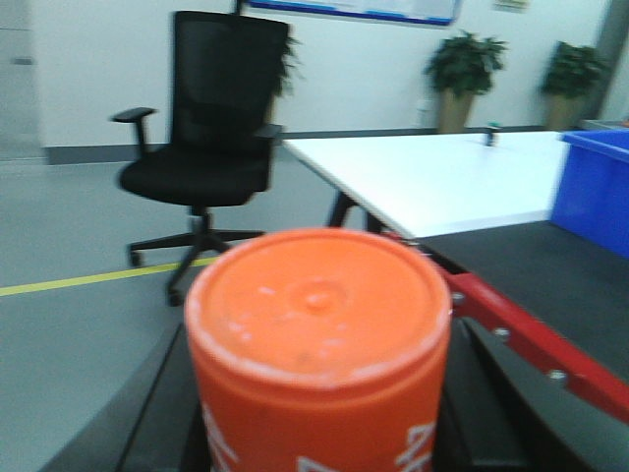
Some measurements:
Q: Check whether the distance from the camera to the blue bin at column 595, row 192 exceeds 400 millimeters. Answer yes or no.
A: Yes.
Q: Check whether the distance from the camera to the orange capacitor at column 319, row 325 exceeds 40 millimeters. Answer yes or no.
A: Yes.
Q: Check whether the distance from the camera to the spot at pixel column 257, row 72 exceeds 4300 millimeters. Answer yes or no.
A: No.
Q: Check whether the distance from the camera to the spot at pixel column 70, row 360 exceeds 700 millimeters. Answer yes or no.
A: Yes.
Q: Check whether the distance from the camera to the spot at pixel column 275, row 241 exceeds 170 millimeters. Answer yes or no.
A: No.
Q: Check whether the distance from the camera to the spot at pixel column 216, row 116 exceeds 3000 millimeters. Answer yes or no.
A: No.
